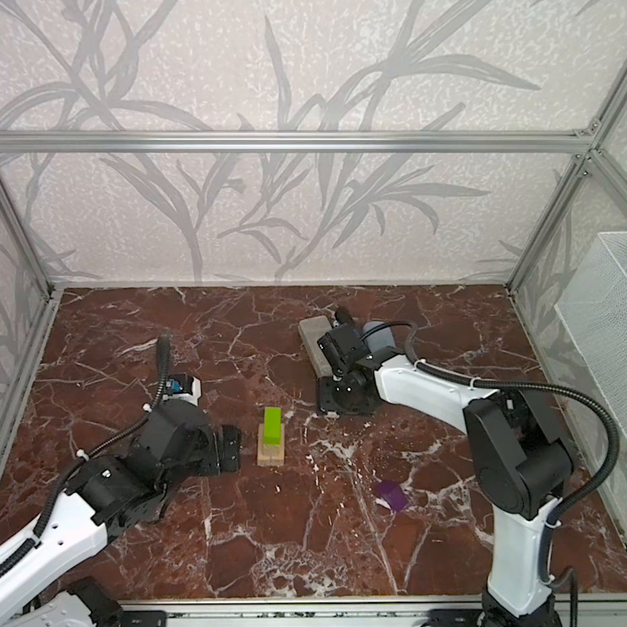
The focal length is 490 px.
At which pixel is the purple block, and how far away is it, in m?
(390, 490), 0.889 m
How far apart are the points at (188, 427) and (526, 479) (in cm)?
37.3
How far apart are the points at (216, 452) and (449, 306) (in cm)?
77.6
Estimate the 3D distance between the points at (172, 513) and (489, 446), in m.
0.574
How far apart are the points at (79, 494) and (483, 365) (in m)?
0.897
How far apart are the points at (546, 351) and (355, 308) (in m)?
0.459
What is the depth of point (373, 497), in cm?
89.9
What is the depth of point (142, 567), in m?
0.822
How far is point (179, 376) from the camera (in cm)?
69.9
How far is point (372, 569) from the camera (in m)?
0.822
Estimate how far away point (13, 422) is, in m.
1.023
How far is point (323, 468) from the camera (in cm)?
93.5
